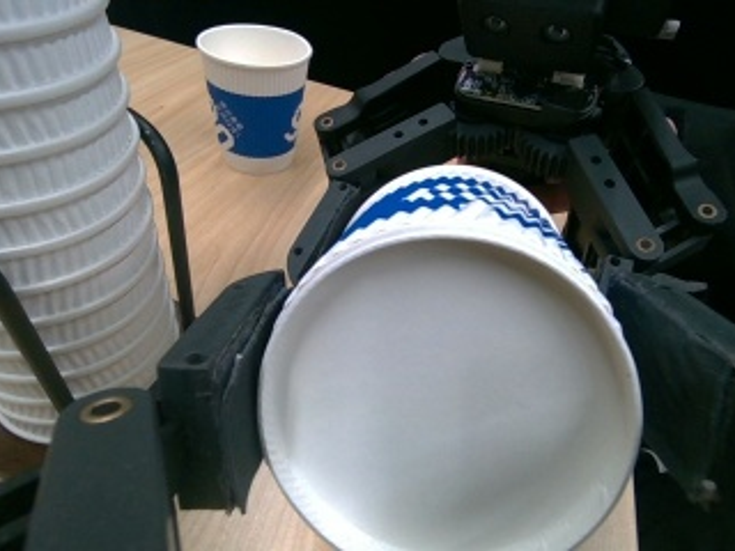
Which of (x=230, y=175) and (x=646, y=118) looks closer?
(x=646, y=118)

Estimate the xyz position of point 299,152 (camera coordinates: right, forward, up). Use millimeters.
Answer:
(-58, 435, 106)

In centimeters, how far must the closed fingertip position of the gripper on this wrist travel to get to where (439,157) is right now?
8.2

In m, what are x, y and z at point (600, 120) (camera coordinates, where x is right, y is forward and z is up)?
(0.078, 0.163, 0.052)

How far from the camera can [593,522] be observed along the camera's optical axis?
0.073 meters

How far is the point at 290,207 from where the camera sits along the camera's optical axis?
378 mm

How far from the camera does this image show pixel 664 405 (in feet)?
0.253

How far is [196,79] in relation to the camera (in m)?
0.510

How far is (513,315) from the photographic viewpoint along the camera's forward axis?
7.4cm

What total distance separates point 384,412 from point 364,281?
2.2 centimetres

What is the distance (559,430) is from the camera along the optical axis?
0.076 metres

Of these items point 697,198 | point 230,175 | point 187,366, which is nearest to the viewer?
point 187,366

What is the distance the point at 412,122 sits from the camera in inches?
6.69

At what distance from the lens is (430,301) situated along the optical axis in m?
0.075

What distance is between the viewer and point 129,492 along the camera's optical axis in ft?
0.173

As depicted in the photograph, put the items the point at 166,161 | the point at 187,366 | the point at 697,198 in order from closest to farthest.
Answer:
the point at 187,366 < the point at 697,198 < the point at 166,161

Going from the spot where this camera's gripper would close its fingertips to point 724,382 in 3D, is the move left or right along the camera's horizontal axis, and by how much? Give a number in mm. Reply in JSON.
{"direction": "right", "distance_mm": 33}

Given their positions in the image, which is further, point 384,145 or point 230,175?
point 230,175

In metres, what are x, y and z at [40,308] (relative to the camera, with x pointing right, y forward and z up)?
(-0.104, 0.163, -0.011)

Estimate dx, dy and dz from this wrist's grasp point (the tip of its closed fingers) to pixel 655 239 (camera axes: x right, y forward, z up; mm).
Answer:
(67, 25, 18)

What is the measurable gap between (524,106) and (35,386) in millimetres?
199

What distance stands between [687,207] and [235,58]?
1.166 feet

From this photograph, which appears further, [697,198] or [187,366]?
[697,198]

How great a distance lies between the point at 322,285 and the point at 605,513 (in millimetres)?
54

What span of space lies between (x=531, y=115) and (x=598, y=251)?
49 millimetres

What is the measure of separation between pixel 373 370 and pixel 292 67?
0.324 metres

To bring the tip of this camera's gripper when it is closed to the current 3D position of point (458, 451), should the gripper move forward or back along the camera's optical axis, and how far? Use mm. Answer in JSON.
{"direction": "back", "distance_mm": 33}
